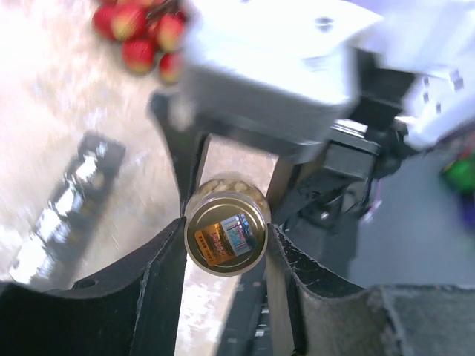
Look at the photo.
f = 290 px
20 millimeters of clearance, enough for the gold-lidded jar near column 228, row 211? True or false? false
Which object lies further away from the lens, the green bottle near column 459, row 173 or the gold-lidded jar near column 228, row 211? the green bottle
